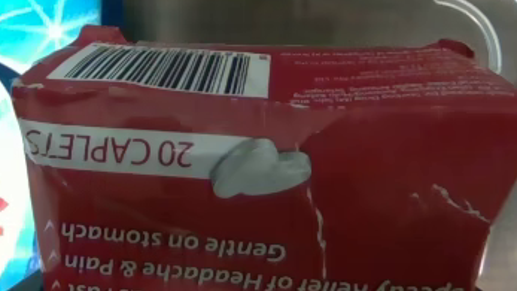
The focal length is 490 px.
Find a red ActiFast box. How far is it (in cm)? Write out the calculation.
Position in the image: (273, 182)
Edge pixels: (33, 205), (501, 205)
Apparent span = 501 - 33 = 468 px
True span ≈ 6.2 cm
Distance from the camera = focal length · true span / apparent span = 490 · 6.2 / 468 = 6.5 cm
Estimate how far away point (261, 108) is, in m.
0.061
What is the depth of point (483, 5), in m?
0.143
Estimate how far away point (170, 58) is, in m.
0.074
